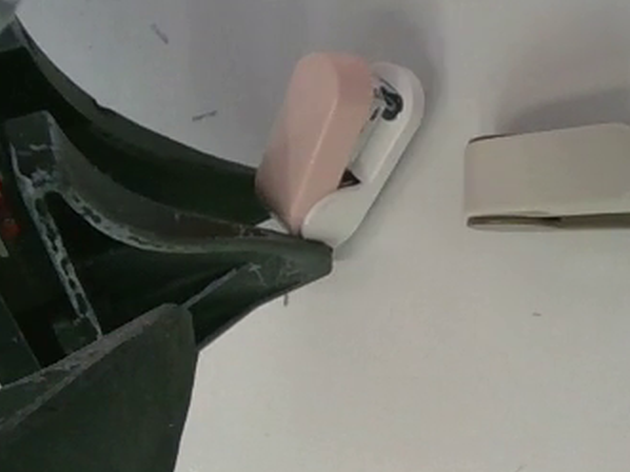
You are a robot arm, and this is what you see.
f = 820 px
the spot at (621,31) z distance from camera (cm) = 24.1
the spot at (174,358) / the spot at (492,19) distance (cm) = 17.6
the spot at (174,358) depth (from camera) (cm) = 14.2
